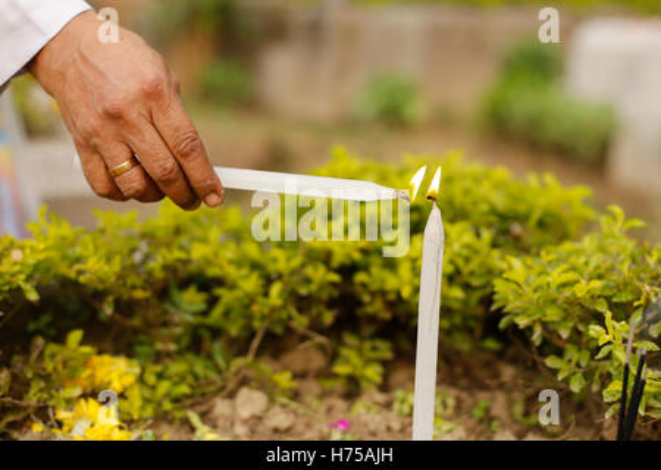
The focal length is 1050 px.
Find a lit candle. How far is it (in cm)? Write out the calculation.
Position in the image: (429, 317)
Edges: (423, 438), (438, 171)
Apparent size = √((438 - 423)² + (438 - 171)²) = 267 px
True size ≈ 16.8 cm
Depth = focal length × true size / apparent size = 1050 × 16.8 / 267 = 66.1 cm
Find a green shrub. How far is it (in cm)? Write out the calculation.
Position in the image: (545, 107)
Edges: (501, 75), (607, 150)
Apparent size = √((607 - 501)² + (150 - 75)²) = 130 px
True size ≈ 37.5 cm
Depth = focal length × true size / apparent size = 1050 × 37.5 / 130 = 302.9 cm
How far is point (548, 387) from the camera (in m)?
0.839
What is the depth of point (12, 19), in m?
0.806
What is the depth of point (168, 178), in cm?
77.6
